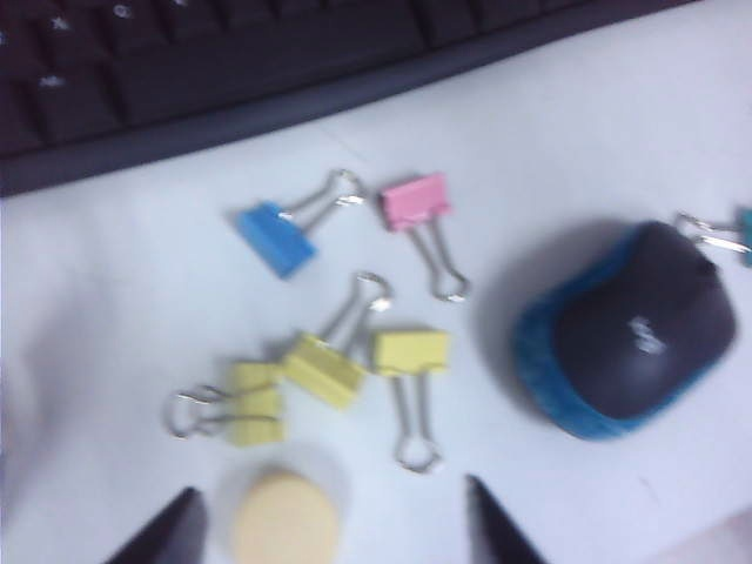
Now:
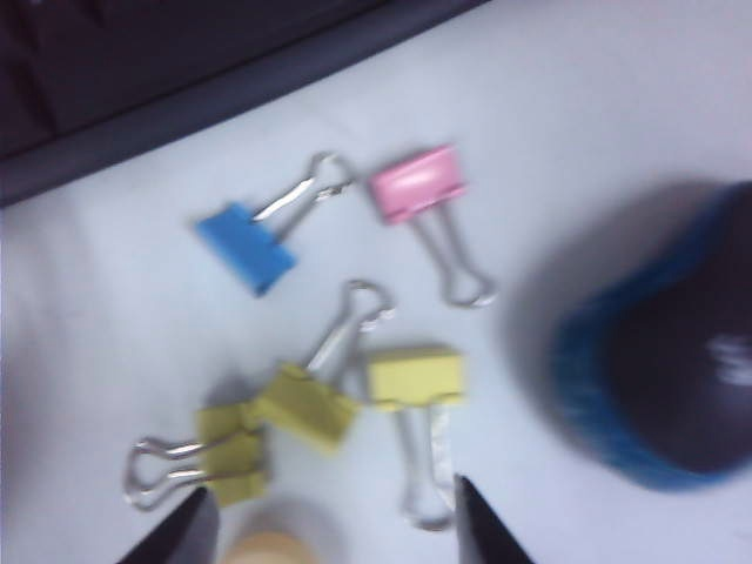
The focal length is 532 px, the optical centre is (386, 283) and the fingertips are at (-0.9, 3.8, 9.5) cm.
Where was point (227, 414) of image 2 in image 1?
[258, 369]
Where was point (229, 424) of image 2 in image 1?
[257, 379]
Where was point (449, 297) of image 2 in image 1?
[435, 291]
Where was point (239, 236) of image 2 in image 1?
[270, 228]
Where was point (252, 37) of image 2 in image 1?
[296, 72]
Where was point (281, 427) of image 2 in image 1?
[300, 385]
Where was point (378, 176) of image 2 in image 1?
[387, 191]
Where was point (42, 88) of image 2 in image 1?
[119, 87]
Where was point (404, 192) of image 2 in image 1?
[405, 205]
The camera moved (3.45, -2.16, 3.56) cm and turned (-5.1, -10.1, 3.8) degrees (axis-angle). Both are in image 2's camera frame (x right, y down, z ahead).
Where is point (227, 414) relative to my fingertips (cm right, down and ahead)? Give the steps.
Same point in image 1: (258, 369)
Lens distortion: small
Without the rotation = (258, 369) rotated by (5.1, 10.1, -3.8) degrees = (359, 324)
Disparity in x = 359 - 227 = 132 px
Pixels from centre = 359 - 386 = -27 px
Depth = (focal length × move right - pixels from centre × move ahead) / disparity = (532 × 3.45 - (-27) × 3.56) / 132 = (1835.4 - (-96.12)) / 132 = 1931.52 / 132 = 14.6 cm
Right of the camera = (x - centre x) × depth / focal length = (227 - 386) × 14.6 / 532 = -4.4 cm
Down from the camera = (y - centre y) × depth / focal length = (414 - 283) × 14.6 / 532 = 3.6 cm
From the fingertips = (right, down, depth) - fingertips = (-4.4, 3.6, 14.6) - (-0.9, 3.8, 9.5) = (-3.5, -0.2, 5.1) cm
Between the fingers? no
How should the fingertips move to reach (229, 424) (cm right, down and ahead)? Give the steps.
Same point in image 1: (257, 379)
Lens distortion: small
Without the rotation = (257, 379) rotated by (5.1, 10.1, -3.8) degrees = (359, 334)
Disparity in x = 359 - 229 = 130 px
Pixels from centre = 359 - 386 = -27 px
Depth = (focal length × move right - pixels from centre × move ahead) / disparity = (532 × 3.45 - (-27) × 3.56) / 130 = (1835.4 - (-96.12)) / 130 = 1931.52 / 130 = 14.9 cm
Right of the camera = (x - centre x) × depth / focal length = (229 - 386) × 14.9 / 532 = -4.4 cm
Down from the camera = (y - centre y) × depth / focal length = (424 - 283) × 14.9 / 532 = 3.9 cm
From the fingertips = (right, down, depth) - fingertips = (-4.4, 3.9, 14.9) - (-0.9, 3.8, 9.5) = (-3.5, 0.1, 5.4) cm
Between the fingers? no
